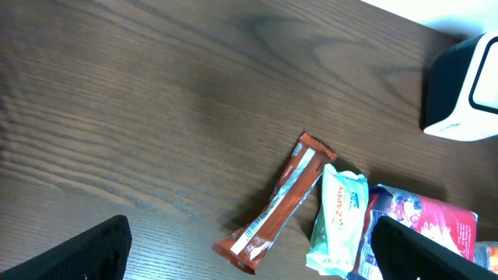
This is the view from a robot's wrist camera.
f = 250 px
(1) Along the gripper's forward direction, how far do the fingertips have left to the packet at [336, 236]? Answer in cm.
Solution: Roughly 12.2 cm ahead of the tips.
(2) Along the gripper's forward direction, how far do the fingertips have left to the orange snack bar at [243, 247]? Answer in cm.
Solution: Roughly 11.0 cm ahead of the tips.
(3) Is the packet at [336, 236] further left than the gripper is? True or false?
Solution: false
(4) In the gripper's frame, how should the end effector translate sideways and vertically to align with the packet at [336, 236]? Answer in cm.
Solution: The in-plane displacement from the gripper axis to the packet at [336, 236] amounts to 9.0 cm to the right and 13.3 cm down.
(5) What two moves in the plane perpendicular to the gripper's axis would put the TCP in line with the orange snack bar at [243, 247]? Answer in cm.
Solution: The gripper should go 0.7 cm to the left and 13.7 cm down.
